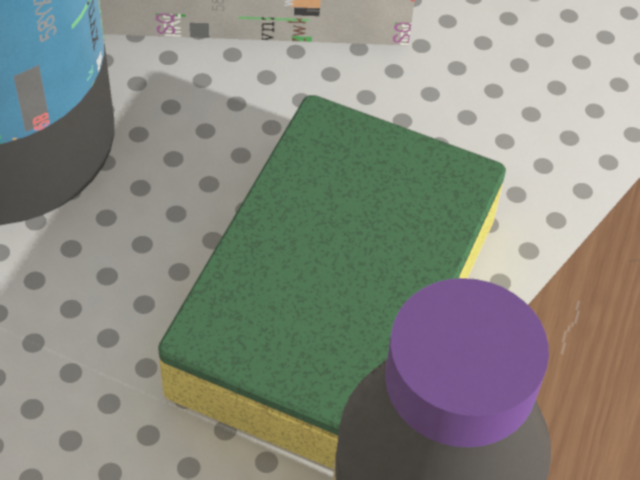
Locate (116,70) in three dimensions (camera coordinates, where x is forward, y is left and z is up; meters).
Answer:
(0.474, 0.070, 0.058)

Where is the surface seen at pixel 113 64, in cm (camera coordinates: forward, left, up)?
(47.6, 7.1, 6.0)

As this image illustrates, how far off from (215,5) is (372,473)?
23.1cm

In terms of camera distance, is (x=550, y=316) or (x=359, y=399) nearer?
(x=359, y=399)

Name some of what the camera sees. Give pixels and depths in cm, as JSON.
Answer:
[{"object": "sponge", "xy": [323, 272], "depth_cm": 39.8}]

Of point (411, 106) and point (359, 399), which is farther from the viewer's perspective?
point (411, 106)

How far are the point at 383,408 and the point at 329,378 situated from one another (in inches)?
4.01

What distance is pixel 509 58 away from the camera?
485mm

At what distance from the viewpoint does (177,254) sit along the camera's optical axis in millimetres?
433

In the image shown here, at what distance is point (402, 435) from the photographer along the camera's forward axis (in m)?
0.27

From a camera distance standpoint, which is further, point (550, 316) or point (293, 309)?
point (550, 316)

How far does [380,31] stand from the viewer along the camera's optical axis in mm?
479

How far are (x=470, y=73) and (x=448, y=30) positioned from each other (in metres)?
0.02

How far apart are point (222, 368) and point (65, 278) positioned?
0.07 m

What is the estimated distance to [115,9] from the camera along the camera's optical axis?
1.549 feet

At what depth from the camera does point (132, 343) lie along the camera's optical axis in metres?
0.41

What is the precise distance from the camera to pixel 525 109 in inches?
18.58

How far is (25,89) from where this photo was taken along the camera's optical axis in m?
0.39
